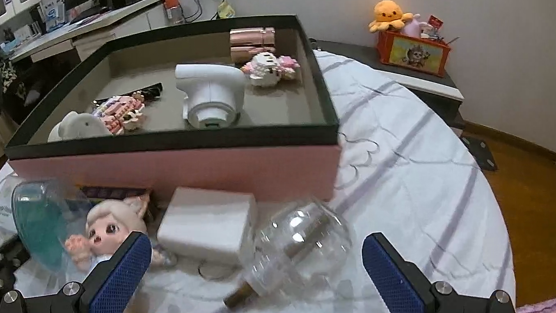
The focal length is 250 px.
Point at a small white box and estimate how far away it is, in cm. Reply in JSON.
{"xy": [203, 223], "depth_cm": 13.4}
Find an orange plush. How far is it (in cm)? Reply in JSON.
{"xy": [388, 14], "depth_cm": 82.9}
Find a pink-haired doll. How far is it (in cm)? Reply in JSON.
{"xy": [112, 219], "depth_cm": 12.5}
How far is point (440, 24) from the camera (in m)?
0.846
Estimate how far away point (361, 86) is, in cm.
24.6
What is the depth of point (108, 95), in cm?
28.7
